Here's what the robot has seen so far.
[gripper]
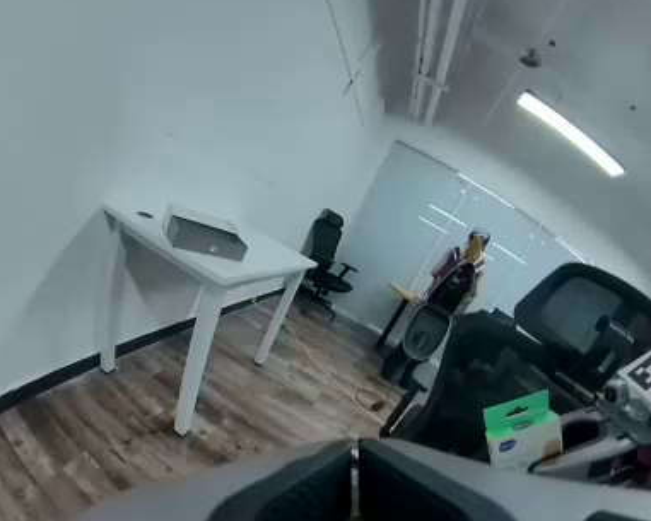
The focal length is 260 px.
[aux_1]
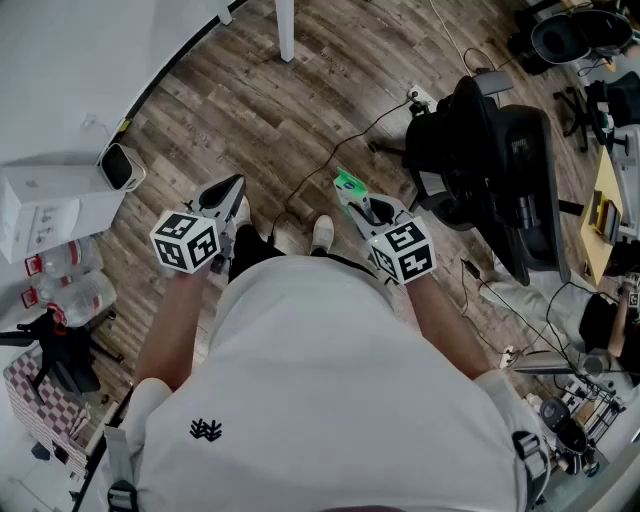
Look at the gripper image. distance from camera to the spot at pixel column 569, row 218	7 ft.
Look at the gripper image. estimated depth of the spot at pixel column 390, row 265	10 ft.
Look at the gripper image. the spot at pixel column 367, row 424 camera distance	4 ft.
